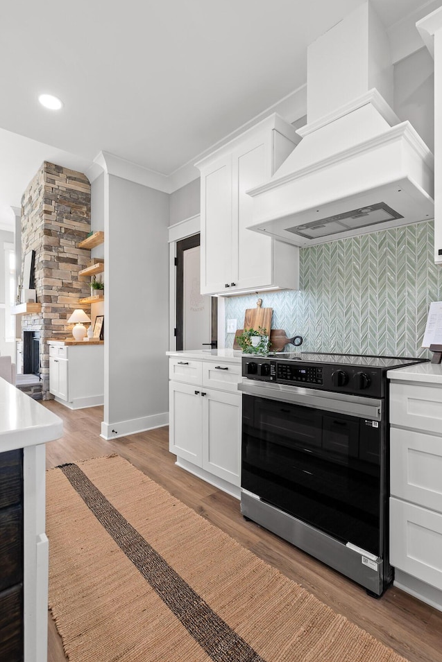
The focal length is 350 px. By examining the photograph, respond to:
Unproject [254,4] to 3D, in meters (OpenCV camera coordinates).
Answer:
(0.18, -1.75, 1.87)

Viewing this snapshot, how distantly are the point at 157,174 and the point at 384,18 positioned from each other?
8.37 ft

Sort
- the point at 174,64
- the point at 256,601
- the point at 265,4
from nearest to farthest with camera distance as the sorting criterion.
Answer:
1. the point at 256,601
2. the point at 265,4
3. the point at 174,64

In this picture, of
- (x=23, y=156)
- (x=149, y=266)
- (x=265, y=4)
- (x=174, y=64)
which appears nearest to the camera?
(x=265, y=4)

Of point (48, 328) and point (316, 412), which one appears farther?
point (48, 328)

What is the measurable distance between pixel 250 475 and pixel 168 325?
238cm

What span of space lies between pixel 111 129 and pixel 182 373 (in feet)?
7.30

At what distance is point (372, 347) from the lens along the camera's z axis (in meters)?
2.11

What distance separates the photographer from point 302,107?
2.51m

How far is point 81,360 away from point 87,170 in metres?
3.05

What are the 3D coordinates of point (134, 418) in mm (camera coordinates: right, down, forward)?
(-931, 946, 3768)

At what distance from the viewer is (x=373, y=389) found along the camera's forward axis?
4.85 ft

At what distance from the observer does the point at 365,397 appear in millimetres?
1507

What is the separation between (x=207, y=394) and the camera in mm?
2474

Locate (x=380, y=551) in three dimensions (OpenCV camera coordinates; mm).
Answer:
(672, 930, 1465)

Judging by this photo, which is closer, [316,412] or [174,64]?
[316,412]

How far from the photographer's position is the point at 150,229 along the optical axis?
3.93 metres

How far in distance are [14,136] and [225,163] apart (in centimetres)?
342

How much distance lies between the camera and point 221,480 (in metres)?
2.45

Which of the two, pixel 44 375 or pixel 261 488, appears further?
pixel 44 375

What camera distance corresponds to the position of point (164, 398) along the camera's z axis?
4.04m

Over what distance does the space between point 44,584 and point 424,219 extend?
221 centimetres

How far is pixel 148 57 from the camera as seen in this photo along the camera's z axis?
2238mm
